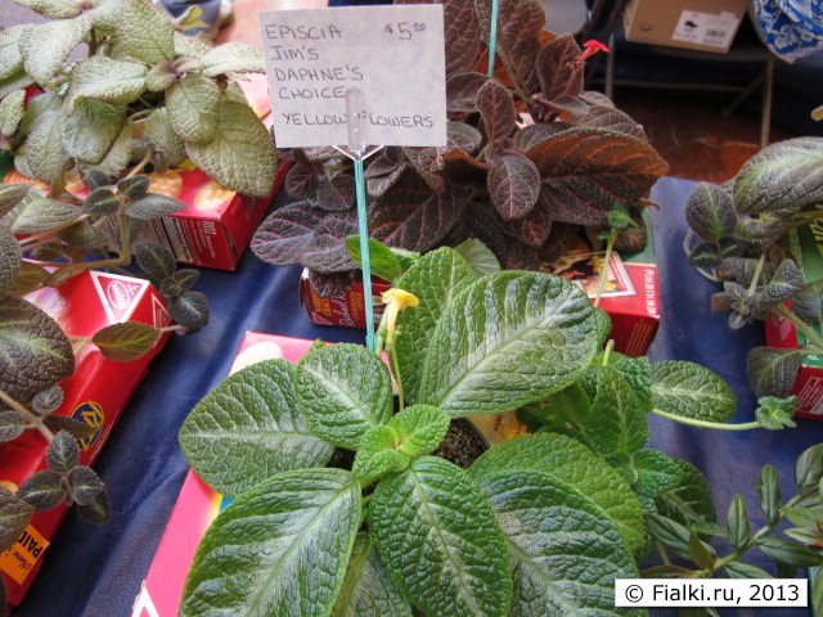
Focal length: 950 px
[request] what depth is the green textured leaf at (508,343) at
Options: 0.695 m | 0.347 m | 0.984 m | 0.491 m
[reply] 0.491 m
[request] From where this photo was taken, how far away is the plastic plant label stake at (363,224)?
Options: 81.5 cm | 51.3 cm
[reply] 51.3 cm
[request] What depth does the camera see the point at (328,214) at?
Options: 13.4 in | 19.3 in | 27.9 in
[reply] 27.9 in
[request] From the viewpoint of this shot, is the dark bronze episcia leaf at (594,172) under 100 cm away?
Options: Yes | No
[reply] Yes
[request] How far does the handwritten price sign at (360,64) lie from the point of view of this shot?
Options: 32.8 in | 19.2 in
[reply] 19.2 in
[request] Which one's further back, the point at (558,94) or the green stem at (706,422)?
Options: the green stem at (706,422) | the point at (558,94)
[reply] the point at (558,94)
